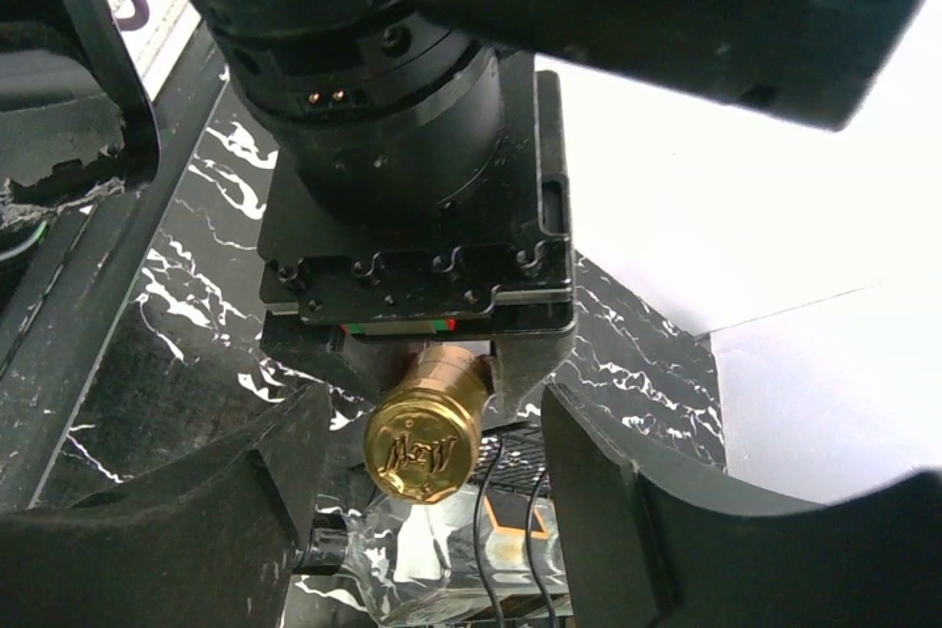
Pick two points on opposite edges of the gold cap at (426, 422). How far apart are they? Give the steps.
Real span ~ 2.7 cm
Edge pixels: (373, 413), (480, 432)
Span in pixels = sqrt((480 - 373)**2 + (432 - 413)**2) = 109 px
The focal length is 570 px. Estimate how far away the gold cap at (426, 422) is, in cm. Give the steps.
Depth = focal length * real span / span in pixels = 570 * 2.7 / 109 = 14.1 cm
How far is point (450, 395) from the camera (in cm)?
14.5
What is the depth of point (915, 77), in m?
0.46
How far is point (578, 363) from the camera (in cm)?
56.5
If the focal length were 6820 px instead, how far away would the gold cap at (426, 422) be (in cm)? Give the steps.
Depth = focal length * real span / span in pixels = 6820 * 2.7 / 109 = 168.9 cm
